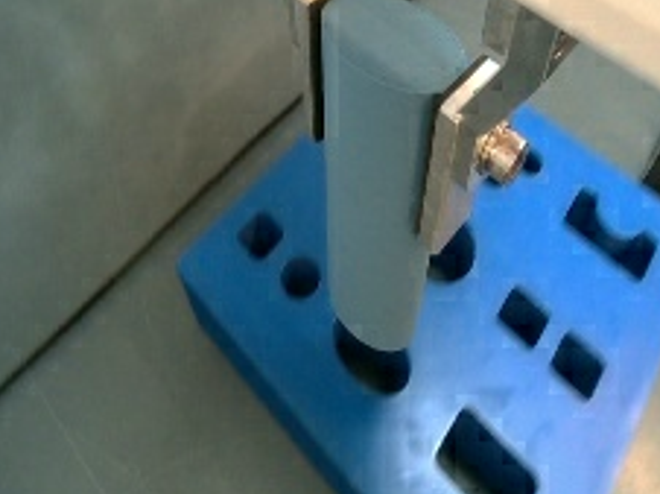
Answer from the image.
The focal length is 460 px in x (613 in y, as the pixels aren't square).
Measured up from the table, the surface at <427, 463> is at 1.9 inches.
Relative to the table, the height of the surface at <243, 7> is 2.3 inches.
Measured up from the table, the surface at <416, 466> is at 1.9 inches.
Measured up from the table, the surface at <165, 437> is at 0.0 inches.
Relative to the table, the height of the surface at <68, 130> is 2.4 inches.
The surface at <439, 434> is 1.9 inches above the table.
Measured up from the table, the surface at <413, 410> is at 1.9 inches.
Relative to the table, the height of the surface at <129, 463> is 0.0 inches.
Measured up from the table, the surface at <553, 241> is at 1.9 inches.
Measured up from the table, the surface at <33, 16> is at 4.0 inches.
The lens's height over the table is 10.5 inches.
